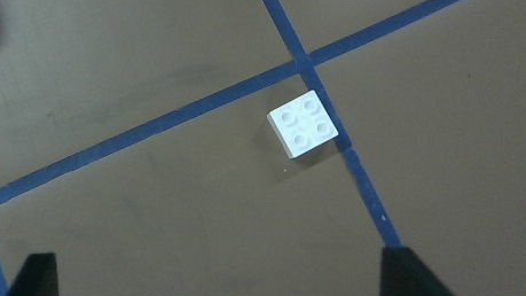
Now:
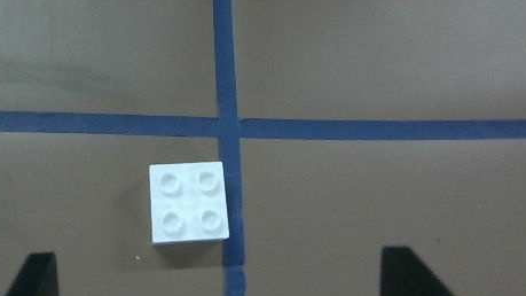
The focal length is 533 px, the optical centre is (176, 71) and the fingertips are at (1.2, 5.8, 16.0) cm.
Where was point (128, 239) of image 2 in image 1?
[273, 162]
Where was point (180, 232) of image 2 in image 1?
[308, 144]
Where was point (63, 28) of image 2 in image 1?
[162, 45]
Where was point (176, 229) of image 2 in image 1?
[305, 143]
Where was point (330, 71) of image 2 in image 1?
out of view
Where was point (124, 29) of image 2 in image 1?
[202, 27]
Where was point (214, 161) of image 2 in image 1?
[308, 90]
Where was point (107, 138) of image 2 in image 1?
[229, 106]
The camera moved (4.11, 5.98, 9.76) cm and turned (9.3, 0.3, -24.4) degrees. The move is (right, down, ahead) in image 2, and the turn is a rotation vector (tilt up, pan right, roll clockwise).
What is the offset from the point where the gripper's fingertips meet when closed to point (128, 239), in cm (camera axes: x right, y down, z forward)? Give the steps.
Same point in image 1: (273, 162)
Lens distortion: small
Without the rotation = (273, 162) rotated by (-9.3, -0.3, 24.4) degrees = (208, 285)
Disparity in x = 208 - 128 = 80 px
Pixels from centre = 208 - 176 = 32 px
Depth = (focal length * move right - pixels from centre * move ahead) / disparity = (533 * 4.11 - 32 * 9.76) / 80 = (2190.63 - 312.32) / 80 = 1878.31 / 80 = 23.5 cm
Right of the camera = (x - centre x) * depth / focal length = (128 - 176) * 23.5 / 533 = -2.1 cm
Down from the camera = (y - centre y) * depth / focal length = (239 - 71) * 23.5 / 533 = 7.4 cm
From the fingertips = (right, down, depth) - fingertips = (-2.1, 7.4, 23.5) - (1.2, 5.8, 16.0) = (-3.3, 1.6, 7.5) cm
Between the fingers? no
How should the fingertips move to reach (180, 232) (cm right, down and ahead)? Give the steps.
Same point in image 1: (308, 144)
Lens distortion: small
Without the rotation = (308, 144) rotated by (-9.3, -0.3, 24.4) degrees = (248, 283)
Disparity in x = 248 - 180 = 68 px
Pixels from centre = 248 - 176 = 72 px
Depth = (focal length * move right - pixels from centre * move ahead) / disparity = (533 * 4.11 - 72 * 9.76) / 68 = (2190.63 - 702.72) / 68 = 1487.91 / 68 = 21.9 cm
Right of the camera = (x - centre x) * depth / focal length = (180 - 176) * 21.9 / 533 = 0.2 cm
Down from the camera = (y - centre y) * depth / focal length = (232 - 71) * 21.9 / 533 = 6.6 cm
From the fingertips = (right, down, depth) - fingertips = (0.2, 6.6, 21.9) - (1.2, 5.8, 16.0) = (-1.0, 0.8, 5.9) cm
Between the fingers? no
